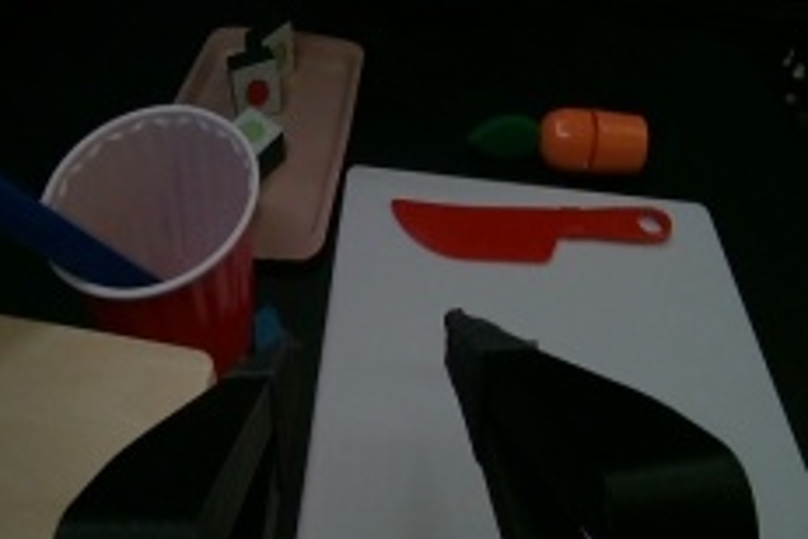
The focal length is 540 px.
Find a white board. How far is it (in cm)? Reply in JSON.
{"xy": [631, 365], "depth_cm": 30.5}
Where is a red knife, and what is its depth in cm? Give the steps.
Position in the image: (526, 229)
Opposite edges: (403, 230), (665, 238)
Span in the image = √((665 - 403)² + (238 - 230)²) = 262 px
Physical span ≈ 17.4 cm
Depth = focal length · physical span / span in the image = 540 · 17.4 / 262 = 35.9 cm
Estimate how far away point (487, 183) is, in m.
0.387
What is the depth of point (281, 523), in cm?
25.9
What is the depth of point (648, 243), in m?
0.356
